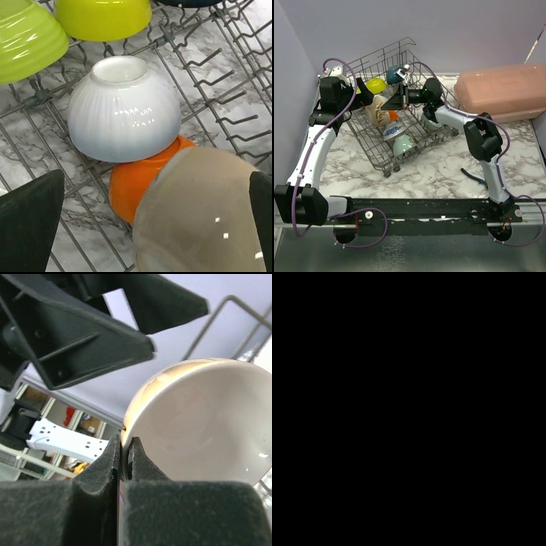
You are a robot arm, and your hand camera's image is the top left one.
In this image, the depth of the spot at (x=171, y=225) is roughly 169 millimetres.
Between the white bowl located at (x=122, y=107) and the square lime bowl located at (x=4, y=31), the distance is 124 millimetres.
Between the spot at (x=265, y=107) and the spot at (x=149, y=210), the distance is 398 millimetres.
